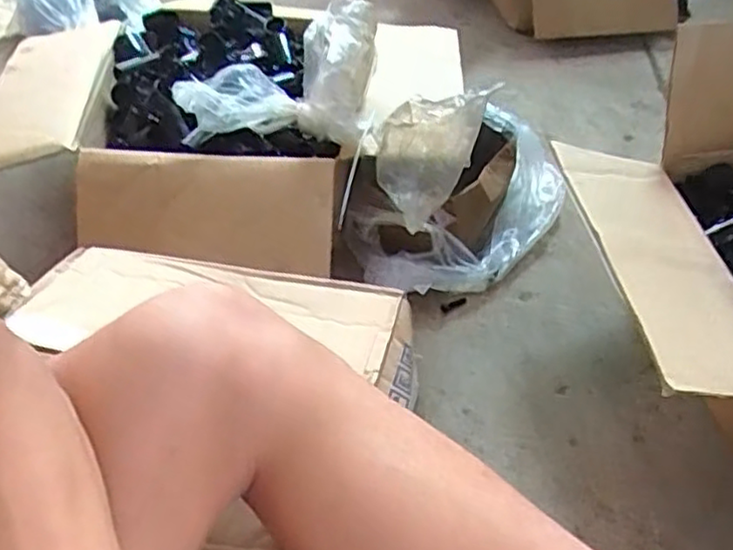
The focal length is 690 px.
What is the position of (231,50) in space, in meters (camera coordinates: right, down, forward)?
(-0.173, -0.289, 0.917)

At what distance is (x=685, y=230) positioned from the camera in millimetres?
627

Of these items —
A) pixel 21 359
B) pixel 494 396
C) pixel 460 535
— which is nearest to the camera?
pixel 21 359

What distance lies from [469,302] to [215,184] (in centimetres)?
30.1

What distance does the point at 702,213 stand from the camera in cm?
70.6

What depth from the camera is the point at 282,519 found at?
0.428 m

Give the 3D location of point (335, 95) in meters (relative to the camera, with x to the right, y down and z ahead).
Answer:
(-0.033, -0.192, 0.748)

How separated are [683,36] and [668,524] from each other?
1.437ft

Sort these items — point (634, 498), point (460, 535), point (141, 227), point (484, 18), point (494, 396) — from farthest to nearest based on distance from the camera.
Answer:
point (484, 18)
point (141, 227)
point (494, 396)
point (634, 498)
point (460, 535)

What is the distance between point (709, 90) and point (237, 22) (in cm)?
64.0

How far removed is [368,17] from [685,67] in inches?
13.40

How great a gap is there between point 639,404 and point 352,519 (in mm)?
361

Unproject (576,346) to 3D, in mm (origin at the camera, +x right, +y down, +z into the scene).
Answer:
(221, 75, 712)

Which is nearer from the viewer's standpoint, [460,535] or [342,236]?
[460,535]

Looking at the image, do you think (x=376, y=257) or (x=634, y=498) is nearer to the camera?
(x=634, y=498)

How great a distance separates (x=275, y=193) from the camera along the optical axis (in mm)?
752

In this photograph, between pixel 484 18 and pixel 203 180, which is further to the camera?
pixel 484 18

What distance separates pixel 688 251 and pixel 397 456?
34.7 cm

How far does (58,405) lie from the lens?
38.1cm

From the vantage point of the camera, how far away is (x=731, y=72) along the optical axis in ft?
2.220

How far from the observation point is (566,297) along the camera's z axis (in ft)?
2.538

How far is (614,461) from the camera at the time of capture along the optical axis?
626 mm

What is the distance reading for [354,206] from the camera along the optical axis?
0.782 meters
